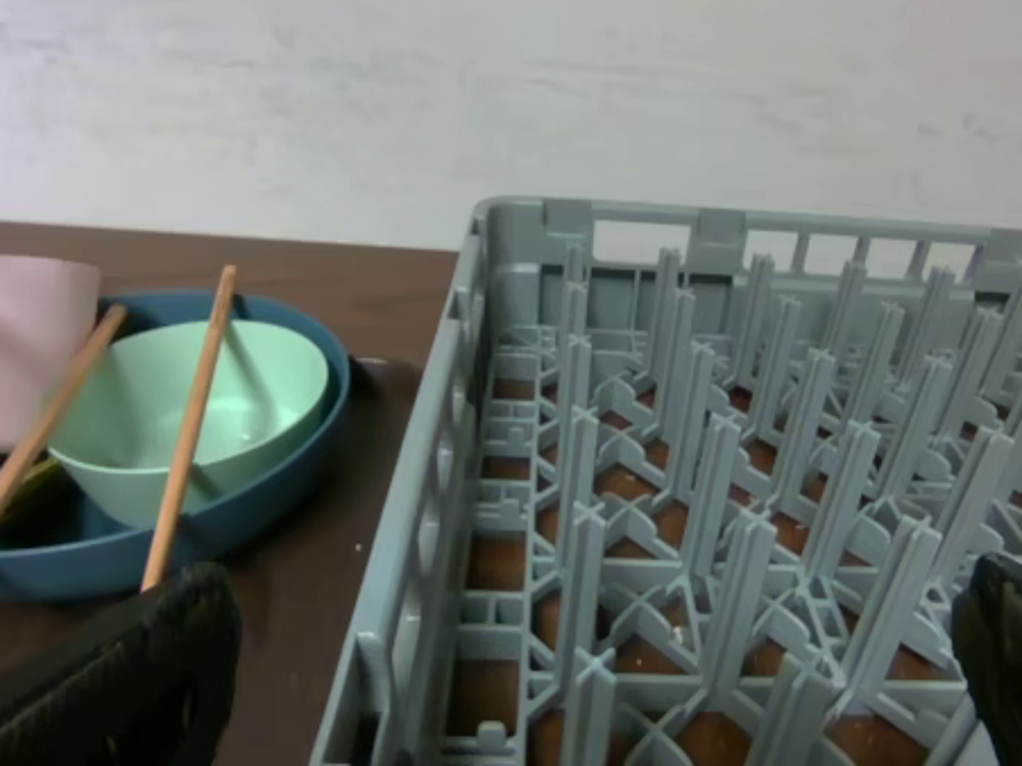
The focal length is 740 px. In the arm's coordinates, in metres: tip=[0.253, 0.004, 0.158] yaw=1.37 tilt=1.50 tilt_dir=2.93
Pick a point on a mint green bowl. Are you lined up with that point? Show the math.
Mint green bowl: pixel (109, 445)
Going straight down, the gripper lands: below the picture
Gap right in the picture: about -0.218 m
Gap up in the picture: about 0.214 m
Picture right, in the arm's axes = (cos(yaw), sin(yaw)) = (cos(1.37), sin(1.37)) = (0.199, 0.980)
Picture up, in the arm's axes = (-sin(yaw), cos(yaw)) = (-0.980, 0.199)
Move = gap right * picture right + gap up * picture up = -0.218 * (0.199, 0.980) + 0.214 * (-0.980, 0.199) = (-0.253, -0.171) m
Goal = tip + move = (0.253, 0.004) + (-0.253, -0.171) = (0.000, -0.167) m
Distance to move = sqrt((-0.253)^2 + (-0.171)^2) = 0.305 m
Lined up (within 0.02 m)? 0.305 >= 0.02, so no
